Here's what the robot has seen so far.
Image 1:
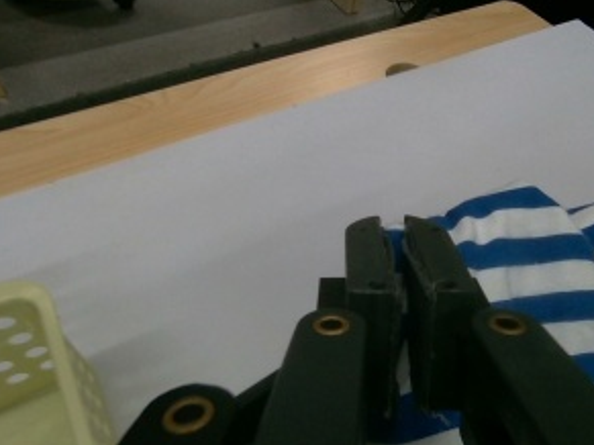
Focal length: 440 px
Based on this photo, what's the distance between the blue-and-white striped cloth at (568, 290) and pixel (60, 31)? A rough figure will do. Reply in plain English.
Approximately 68 in.
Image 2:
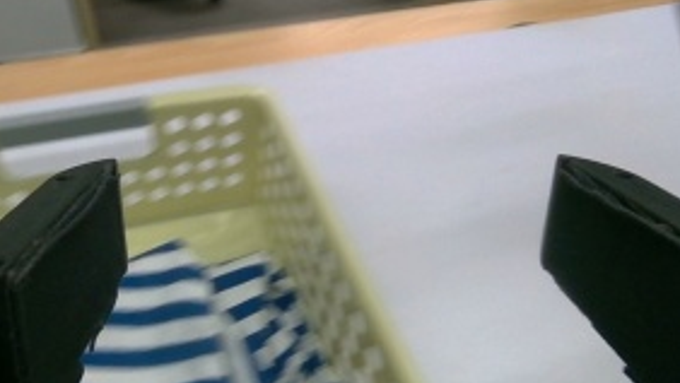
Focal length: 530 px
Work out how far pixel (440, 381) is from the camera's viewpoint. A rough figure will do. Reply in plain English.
Pixel (440, 381) sits about 11 in away.
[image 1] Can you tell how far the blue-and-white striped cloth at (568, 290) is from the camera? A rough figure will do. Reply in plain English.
About 4 in from the camera.
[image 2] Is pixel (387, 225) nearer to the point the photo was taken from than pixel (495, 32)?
yes
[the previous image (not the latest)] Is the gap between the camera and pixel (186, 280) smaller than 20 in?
yes
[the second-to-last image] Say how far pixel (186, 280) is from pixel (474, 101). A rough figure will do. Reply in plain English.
Somewhere around 12 in.
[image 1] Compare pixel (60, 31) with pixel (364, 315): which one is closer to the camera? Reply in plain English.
That's pixel (364, 315).
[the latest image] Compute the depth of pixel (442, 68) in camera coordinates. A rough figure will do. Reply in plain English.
About 18 in from the camera.
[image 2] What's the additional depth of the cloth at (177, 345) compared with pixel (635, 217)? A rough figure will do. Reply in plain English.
The cloth at (177, 345) sits 6 in further back.
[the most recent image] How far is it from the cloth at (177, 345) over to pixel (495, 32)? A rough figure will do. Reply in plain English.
The distance is about 17 in.
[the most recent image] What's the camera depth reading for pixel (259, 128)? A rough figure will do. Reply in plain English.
Estimated at 12 in.
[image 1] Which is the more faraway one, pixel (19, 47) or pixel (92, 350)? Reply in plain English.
The more distant is pixel (19, 47).
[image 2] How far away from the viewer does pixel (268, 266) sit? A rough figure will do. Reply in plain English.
11 in.
